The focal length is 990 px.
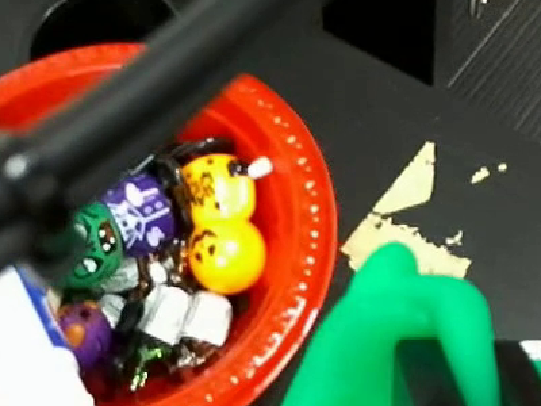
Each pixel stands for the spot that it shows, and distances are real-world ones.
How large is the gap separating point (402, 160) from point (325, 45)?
0.070 metres

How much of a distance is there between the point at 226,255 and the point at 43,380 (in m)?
0.090

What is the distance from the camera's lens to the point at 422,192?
421 millimetres

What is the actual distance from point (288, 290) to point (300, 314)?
11 mm

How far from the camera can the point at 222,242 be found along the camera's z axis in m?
0.375

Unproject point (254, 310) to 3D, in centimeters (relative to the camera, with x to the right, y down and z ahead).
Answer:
(-0.6, 4.1, 37.4)

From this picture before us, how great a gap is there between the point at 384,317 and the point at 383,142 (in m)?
0.264

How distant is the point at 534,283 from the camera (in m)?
0.396

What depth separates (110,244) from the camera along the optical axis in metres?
0.362

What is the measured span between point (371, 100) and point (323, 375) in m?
0.278

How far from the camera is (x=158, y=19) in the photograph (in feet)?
1.601

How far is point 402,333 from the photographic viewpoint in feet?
0.569

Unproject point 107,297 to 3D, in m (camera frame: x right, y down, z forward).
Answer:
(-0.064, 0.037, 0.386)

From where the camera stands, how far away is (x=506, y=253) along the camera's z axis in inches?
15.91

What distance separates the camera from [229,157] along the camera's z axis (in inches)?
15.32

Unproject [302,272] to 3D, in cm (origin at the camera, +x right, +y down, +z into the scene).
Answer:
(1.1, 2.5, 35.3)

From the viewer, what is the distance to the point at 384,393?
6.82 inches
